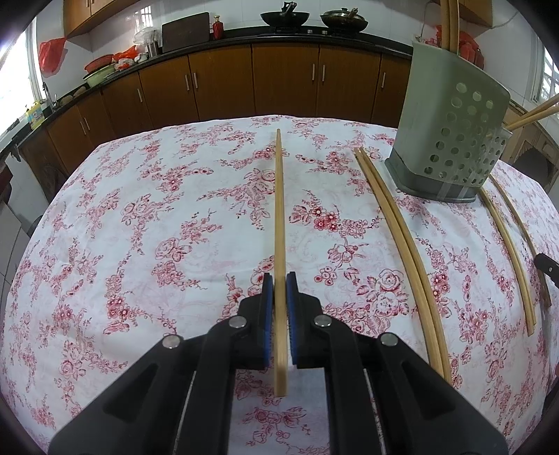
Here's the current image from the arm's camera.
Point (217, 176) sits 19.9 cm from the camera.
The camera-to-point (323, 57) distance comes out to 91.3 cm.
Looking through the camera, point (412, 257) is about 13.8 cm away.
